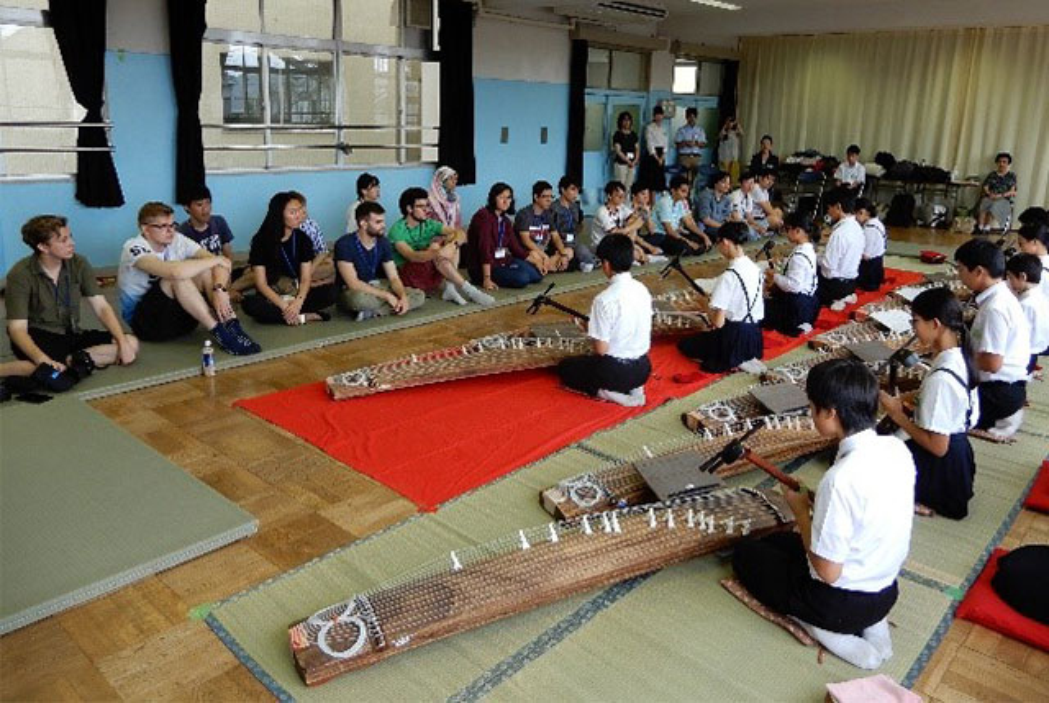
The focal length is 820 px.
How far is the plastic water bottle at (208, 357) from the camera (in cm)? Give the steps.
Edge pixels: (206, 338), (209, 376)
Actual size ≈ 21.2 cm
Size in the image = √((209 − 206)² + (376 − 338)²) = 38 px
Distance from the camera = focal length × actual size / size in the image = 820 × 21.2 / 38 = 457.5 cm
